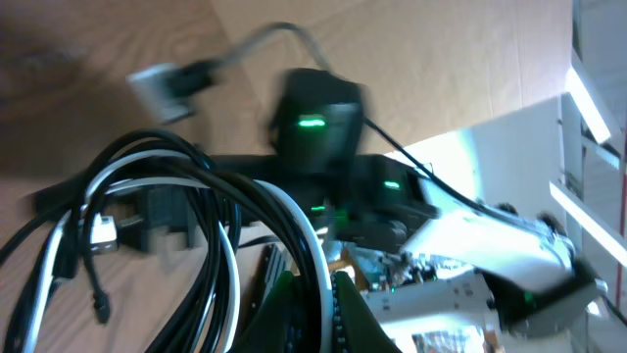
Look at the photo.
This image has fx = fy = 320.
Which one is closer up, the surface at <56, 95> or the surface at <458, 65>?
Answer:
the surface at <56, 95>
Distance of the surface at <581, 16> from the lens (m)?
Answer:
about 2.697m
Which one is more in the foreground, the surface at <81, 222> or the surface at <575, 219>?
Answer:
the surface at <81, 222>
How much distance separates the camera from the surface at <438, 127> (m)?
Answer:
about 0.891m
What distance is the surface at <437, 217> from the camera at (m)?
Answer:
about 0.265m
